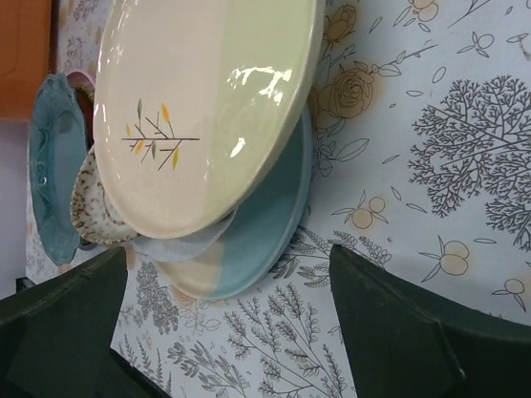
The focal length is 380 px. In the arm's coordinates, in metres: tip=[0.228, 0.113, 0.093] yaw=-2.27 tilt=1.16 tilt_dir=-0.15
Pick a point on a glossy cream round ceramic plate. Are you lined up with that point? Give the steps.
Glossy cream round ceramic plate: at (211, 96)
Where the gripper would land if it went straight down: (344, 244)
Gap right in the image ≈ -0.044 m
Gap up in the image ≈ 0.078 m
Image right, in the arm's axes = (cos(yaw), sin(yaw)) = (cos(-2.27), sin(-2.27)) = (-0.644, -0.765)
Image up, in the arm's axes = (-sin(yaw), cos(yaw)) = (0.765, -0.644)
Move = gap right · image right + gap up · image up = -0.044 · (-0.644, -0.765) + 0.078 · (0.765, -0.644) = (0.088, -0.017) m
Target = tip + move = (0.228, 0.113) + (0.088, -0.017) = (0.316, 0.096) m
Length of the move = √(0.088² + (-0.017)²) = 0.090 m
Lined up (within 0.02 m)? 0.090 ≥ 0.02, so no
